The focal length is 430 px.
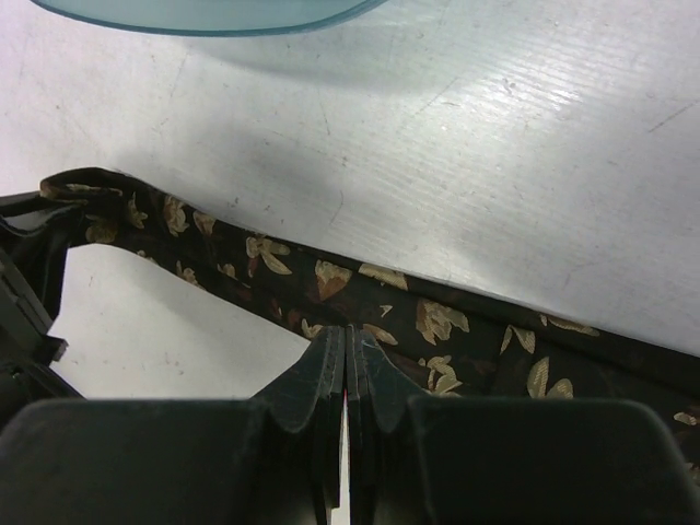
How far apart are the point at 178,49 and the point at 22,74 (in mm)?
171

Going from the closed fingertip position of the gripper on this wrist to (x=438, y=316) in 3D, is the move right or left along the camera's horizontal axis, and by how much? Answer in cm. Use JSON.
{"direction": "right", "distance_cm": 4.7}

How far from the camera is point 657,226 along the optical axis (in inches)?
6.43

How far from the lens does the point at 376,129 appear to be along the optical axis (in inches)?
8.14

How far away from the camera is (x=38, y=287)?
0.214 m

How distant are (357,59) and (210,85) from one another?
9.5 cm

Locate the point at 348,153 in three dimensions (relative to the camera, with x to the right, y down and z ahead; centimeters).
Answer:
(0.0, -5.4, 21.7)

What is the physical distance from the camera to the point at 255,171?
24.7 centimetres

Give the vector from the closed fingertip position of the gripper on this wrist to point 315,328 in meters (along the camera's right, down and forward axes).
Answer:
(-0.016, 0.020, 0.098)

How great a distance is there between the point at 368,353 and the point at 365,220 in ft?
0.398

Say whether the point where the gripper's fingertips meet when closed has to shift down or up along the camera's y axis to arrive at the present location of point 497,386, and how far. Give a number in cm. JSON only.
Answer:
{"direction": "down", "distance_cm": 3.9}

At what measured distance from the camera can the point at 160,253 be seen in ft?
0.979

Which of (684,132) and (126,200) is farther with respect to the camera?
(126,200)

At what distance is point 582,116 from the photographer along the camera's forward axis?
0.166 metres

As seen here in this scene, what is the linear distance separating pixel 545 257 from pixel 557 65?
0.077 m

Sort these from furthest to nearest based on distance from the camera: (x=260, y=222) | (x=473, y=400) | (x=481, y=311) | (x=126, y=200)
1. (x=126, y=200)
2. (x=260, y=222)
3. (x=481, y=311)
4. (x=473, y=400)

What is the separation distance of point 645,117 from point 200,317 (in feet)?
0.903

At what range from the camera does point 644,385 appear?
0.172 metres

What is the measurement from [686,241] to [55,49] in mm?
391

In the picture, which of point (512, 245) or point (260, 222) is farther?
point (260, 222)

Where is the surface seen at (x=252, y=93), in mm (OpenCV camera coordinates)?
(-52, -92, 235)

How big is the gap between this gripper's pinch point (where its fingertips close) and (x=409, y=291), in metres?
0.074

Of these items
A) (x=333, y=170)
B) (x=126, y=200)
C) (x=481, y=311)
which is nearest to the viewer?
(x=481, y=311)

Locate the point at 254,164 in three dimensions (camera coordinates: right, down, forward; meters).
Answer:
(-0.054, -0.055, 0.247)

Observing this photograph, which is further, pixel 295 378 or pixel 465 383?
pixel 465 383

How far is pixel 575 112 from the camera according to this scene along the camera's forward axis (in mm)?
166

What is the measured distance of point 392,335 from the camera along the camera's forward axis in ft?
0.724
